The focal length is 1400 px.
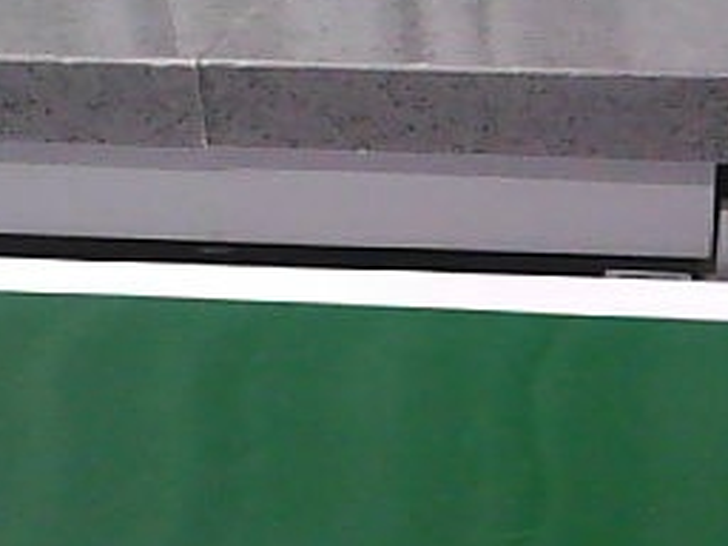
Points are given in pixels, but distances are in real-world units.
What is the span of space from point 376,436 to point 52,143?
0.317 metres

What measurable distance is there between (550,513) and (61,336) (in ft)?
0.571

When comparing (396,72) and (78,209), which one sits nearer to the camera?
(396,72)

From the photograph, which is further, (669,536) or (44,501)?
(44,501)

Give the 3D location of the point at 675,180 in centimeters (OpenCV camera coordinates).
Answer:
(13.4, -4.0, 59.3)

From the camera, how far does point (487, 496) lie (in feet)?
1.123

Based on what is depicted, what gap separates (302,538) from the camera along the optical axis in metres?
0.331

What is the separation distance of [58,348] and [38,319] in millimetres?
22

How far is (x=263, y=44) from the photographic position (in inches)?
24.73

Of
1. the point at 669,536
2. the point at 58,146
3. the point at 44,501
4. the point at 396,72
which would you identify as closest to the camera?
the point at 669,536

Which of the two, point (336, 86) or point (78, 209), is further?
point (78, 209)

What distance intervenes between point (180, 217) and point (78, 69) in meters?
0.079

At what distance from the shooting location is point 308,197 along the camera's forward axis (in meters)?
0.632

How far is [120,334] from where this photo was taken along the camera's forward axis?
434mm

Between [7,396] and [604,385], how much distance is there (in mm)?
167

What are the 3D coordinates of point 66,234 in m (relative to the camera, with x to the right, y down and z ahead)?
(-0.135, -0.017, 0.665)

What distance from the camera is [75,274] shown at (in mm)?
648

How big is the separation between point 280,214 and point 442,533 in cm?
32.6

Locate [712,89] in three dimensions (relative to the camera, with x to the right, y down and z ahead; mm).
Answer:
(141, -75, 560)

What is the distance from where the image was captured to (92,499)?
35.4 centimetres

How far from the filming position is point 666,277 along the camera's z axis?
61.5 cm

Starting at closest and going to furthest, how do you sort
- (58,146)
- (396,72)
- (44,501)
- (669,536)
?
1. (669,536)
2. (44,501)
3. (396,72)
4. (58,146)

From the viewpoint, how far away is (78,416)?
0.391 m
